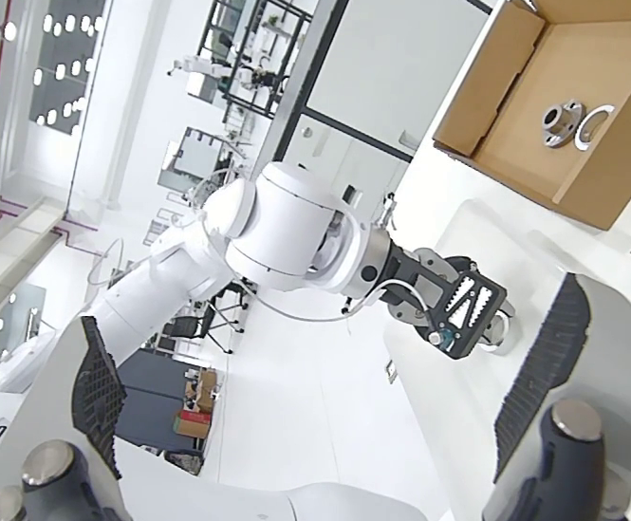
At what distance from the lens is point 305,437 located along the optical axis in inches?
118.11

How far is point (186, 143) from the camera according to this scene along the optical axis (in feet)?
18.278

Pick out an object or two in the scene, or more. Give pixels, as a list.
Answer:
- flat washer (594, 121)

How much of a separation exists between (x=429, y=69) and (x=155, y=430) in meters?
5.566

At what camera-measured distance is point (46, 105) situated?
19.497 ft

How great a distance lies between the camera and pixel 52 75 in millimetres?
5840

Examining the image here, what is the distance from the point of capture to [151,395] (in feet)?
18.694

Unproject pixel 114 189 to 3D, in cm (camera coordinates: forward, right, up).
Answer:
(625.5, -274.8, 93.0)

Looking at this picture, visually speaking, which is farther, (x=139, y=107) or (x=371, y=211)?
(x=139, y=107)

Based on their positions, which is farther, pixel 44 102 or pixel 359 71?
pixel 44 102

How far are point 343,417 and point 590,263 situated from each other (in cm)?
232.8

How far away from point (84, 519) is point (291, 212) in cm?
32.9

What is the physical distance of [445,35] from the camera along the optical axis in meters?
1.061

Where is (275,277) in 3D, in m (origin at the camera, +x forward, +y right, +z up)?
(0.409, -0.041, -0.017)

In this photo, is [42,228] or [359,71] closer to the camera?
[359,71]

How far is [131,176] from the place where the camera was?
20.347ft

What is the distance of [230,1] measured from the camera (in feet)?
18.291

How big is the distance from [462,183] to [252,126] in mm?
5047
